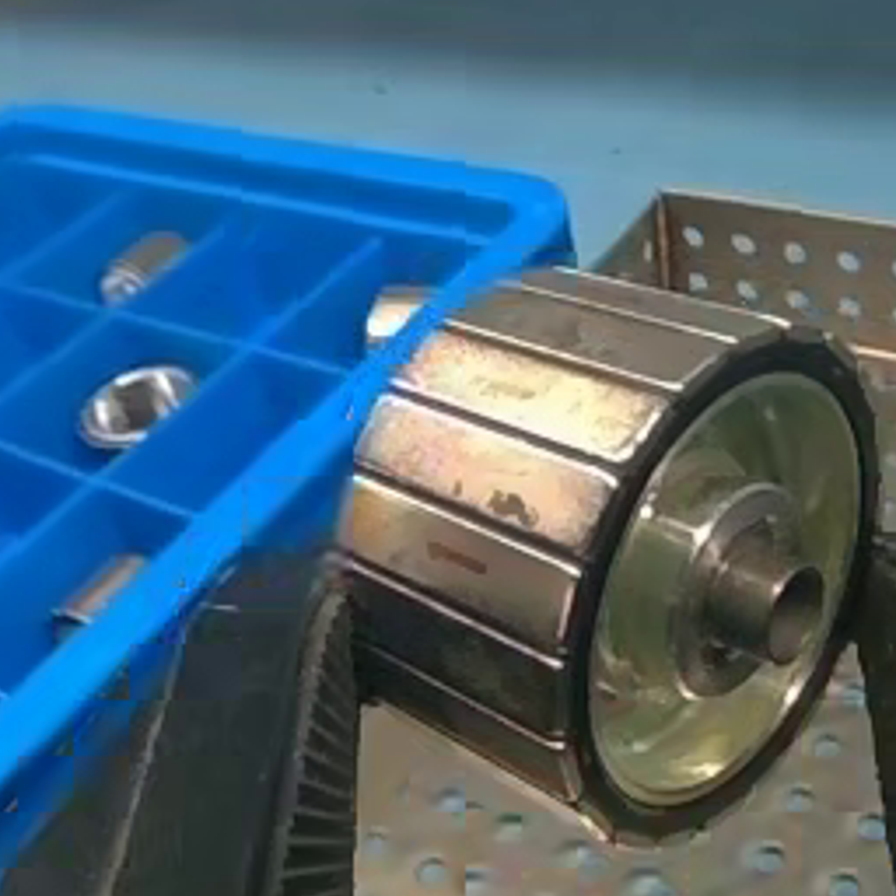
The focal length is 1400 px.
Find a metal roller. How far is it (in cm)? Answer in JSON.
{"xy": [610, 509], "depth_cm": 8.4}
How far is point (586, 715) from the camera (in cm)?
8.6
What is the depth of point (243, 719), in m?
0.073
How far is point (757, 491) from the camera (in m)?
0.093
